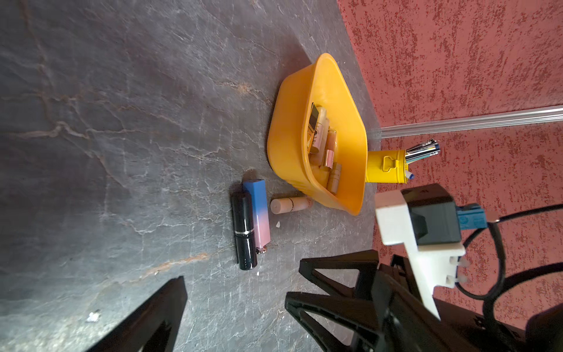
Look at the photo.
Please estimate the fingertips' distance from the storage box at (290, 128). Use millimetres. Roughly is fine. 159 mm
